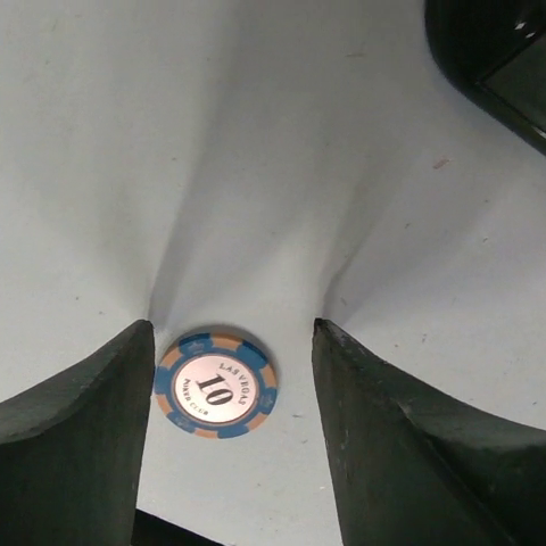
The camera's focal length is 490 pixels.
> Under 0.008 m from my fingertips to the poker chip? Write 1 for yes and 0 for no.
0
